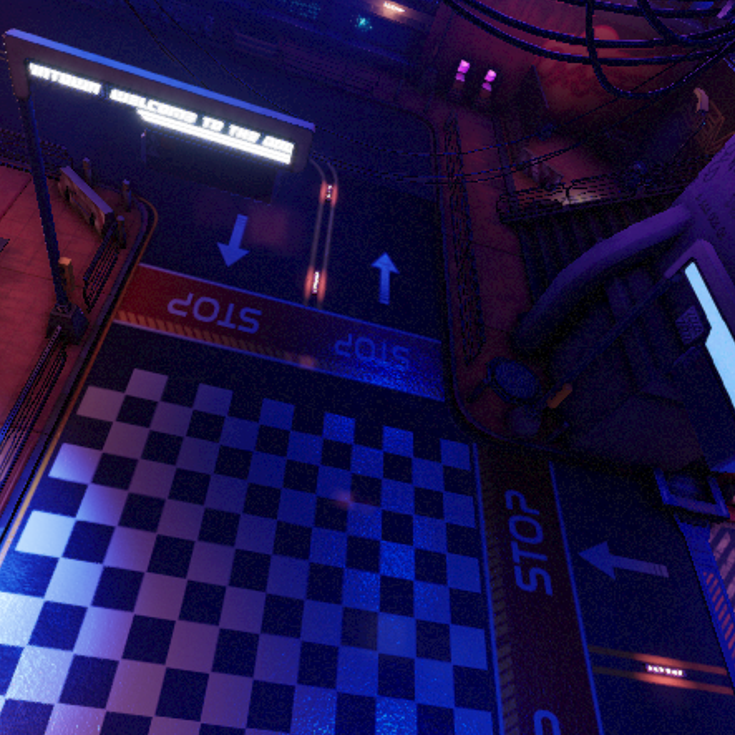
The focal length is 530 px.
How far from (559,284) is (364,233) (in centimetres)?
785

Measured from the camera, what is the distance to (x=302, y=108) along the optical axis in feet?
87.2

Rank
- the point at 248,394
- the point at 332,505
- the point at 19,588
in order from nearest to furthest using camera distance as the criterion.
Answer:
the point at 19,588 → the point at 332,505 → the point at 248,394

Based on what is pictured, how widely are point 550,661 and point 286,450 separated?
8.48 metres

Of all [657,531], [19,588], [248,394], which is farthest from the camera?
[657,531]

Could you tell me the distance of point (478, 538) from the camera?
14.4 meters

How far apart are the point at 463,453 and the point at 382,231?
33.8ft

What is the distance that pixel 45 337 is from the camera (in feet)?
45.1

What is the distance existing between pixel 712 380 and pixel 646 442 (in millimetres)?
6660

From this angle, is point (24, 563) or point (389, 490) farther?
point (389, 490)

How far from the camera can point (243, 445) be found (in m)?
13.9

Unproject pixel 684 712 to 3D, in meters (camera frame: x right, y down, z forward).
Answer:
(7.87, 8.67, 13.14)

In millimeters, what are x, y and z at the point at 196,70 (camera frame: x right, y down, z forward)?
(-8087, -13666, 25726)

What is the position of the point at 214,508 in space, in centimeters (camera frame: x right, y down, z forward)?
(-377, 350, 1248)

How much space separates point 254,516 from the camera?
41.6 feet

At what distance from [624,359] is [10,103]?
23.1 m

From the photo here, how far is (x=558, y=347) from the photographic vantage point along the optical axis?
1937 cm

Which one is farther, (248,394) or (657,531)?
(657,531)

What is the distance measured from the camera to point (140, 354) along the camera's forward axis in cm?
1465

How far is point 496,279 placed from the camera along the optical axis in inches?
876

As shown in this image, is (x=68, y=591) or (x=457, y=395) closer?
(x=68, y=591)

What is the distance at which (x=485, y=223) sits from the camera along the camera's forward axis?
24741 mm

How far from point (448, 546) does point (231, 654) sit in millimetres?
6223
